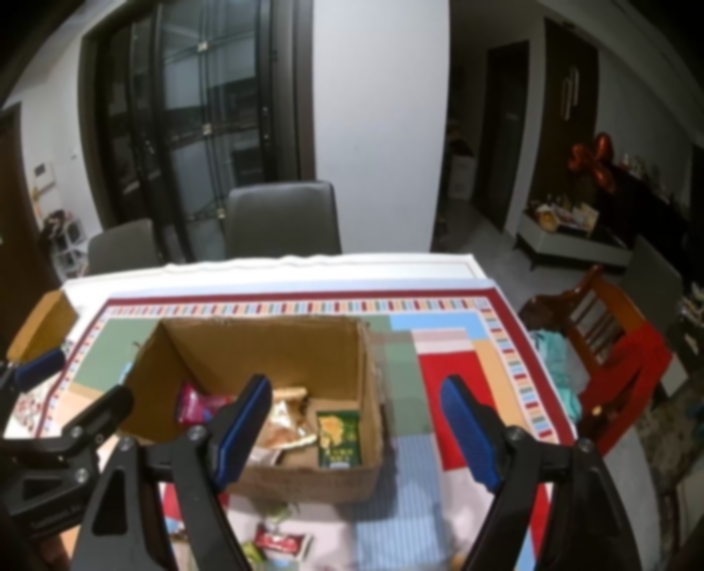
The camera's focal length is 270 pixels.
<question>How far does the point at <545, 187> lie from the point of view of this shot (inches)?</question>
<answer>70.4 inches</answer>
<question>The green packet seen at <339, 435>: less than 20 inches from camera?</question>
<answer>yes</answer>
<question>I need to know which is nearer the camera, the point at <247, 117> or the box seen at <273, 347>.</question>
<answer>the box seen at <273, 347></answer>
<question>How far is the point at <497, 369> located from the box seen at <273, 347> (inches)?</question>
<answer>13.0 inches</answer>
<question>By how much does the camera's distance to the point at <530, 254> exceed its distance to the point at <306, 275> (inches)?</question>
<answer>55.6 inches</answer>
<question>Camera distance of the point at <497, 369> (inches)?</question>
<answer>14.8 inches</answer>
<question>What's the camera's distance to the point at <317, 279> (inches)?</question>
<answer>22.0 inches</answer>
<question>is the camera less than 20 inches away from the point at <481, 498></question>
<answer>yes</answer>
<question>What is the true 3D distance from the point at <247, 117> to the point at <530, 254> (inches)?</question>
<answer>91.1 inches</answer>
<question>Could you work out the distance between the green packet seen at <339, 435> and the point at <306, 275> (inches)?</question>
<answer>14.4 inches</answer>
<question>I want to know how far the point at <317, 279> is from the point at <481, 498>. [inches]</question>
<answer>19.1 inches</answer>
